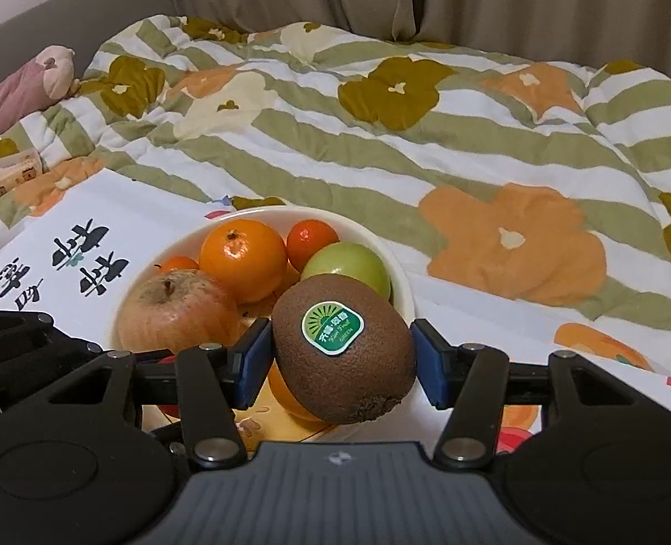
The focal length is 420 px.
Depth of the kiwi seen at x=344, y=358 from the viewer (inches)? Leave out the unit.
5
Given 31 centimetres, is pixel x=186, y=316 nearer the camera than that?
Yes
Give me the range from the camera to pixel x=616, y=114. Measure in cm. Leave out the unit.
70
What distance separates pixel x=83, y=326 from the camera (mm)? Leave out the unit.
300
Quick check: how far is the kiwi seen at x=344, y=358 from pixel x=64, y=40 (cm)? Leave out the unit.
151
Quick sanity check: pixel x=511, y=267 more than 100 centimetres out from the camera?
No
